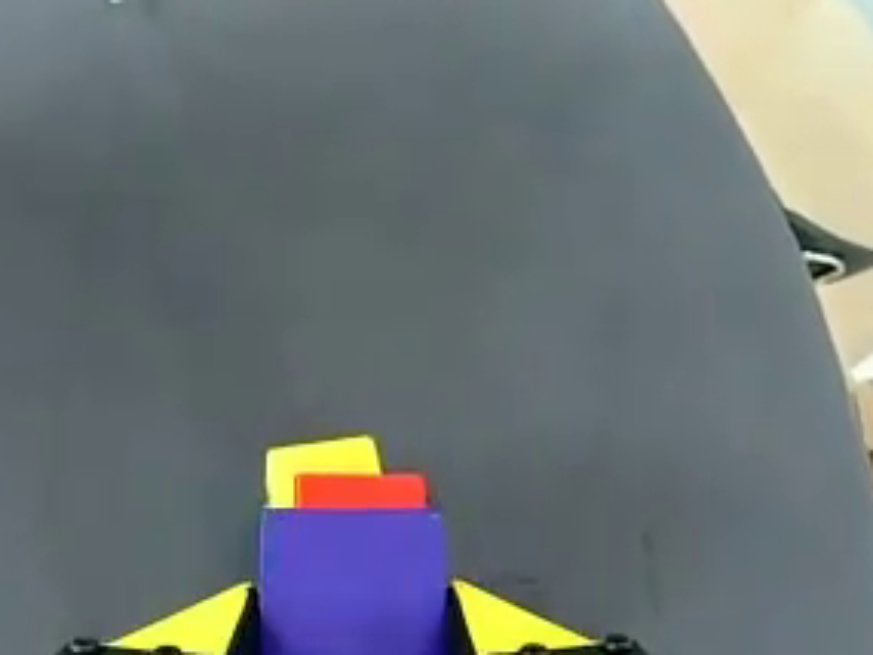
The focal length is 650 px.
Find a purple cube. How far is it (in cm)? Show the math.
Location: (350, 580)
Opposite edges: (258, 596), (445, 596)
Apparent size = 445 - 258 = 187 px
True size ≈ 3.8 cm
Depth = focal length * true size / apparent size = 650 * 3.8 / 187 = 13.2 cm
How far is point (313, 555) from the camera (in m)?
0.128
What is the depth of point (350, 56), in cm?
38.3
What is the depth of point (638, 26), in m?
0.466
